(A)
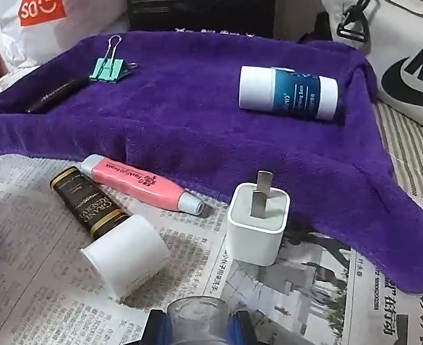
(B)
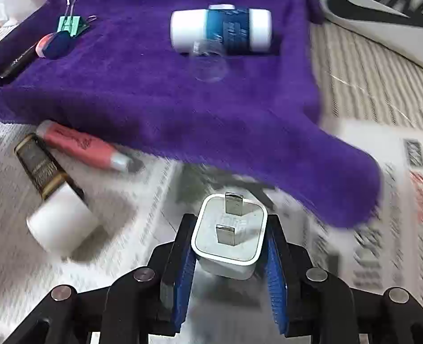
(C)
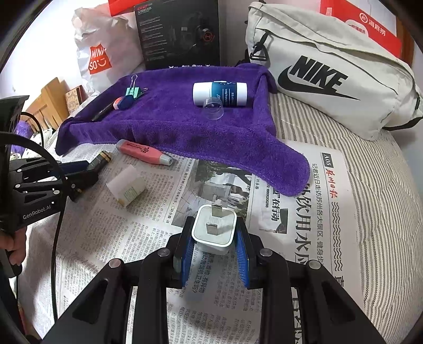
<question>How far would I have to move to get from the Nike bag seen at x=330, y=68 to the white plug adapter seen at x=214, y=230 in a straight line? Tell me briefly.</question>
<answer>About 0.270 m, straight-line.</answer>
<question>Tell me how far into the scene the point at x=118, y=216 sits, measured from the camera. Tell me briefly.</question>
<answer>Maybe 0.134 m.</answer>
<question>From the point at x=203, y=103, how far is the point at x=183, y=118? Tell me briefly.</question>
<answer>Approximately 0.036 m.</answer>
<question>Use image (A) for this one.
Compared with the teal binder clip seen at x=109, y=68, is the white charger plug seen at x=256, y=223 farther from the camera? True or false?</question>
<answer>false</answer>
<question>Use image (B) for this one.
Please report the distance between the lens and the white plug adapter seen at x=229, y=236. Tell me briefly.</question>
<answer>0.095 m or so.</answer>
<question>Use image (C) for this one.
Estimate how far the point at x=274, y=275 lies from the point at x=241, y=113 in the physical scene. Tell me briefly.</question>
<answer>The distance is about 0.201 m.</answer>
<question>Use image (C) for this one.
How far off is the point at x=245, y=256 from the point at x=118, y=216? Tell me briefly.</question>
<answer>~0.125 m</answer>
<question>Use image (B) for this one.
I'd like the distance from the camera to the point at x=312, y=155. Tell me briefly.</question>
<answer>The camera is 0.119 m from the point at x=312, y=155.</answer>
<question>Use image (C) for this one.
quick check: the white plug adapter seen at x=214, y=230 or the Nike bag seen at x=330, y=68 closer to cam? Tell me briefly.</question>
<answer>The nearer one is the white plug adapter.</answer>
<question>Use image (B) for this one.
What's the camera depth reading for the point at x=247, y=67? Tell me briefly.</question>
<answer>About 0.197 m from the camera.</answer>
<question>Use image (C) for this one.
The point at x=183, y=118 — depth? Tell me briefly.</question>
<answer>It's about 0.210 m away.</answer>
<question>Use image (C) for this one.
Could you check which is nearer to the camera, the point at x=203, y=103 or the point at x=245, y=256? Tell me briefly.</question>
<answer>The point at x=245, y=256 is closer to the camera.</answer>
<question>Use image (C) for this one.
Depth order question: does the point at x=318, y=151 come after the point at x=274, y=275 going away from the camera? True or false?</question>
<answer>true</answer>
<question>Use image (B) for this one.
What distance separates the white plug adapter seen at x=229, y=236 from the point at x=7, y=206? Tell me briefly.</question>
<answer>Best guess: 0.159 m.</answer>
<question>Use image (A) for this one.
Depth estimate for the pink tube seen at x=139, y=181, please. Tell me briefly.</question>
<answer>Approximately 0.170 m.</answer>
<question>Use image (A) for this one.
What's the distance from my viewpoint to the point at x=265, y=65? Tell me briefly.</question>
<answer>About 0.306 m.</answer>
